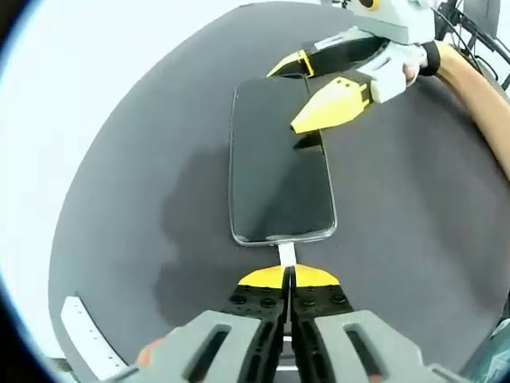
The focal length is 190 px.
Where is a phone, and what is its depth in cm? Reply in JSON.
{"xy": [282, 203], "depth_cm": 13.3}
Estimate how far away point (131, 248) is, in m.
0.137
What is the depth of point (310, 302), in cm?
6.8
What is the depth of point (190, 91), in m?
0.209
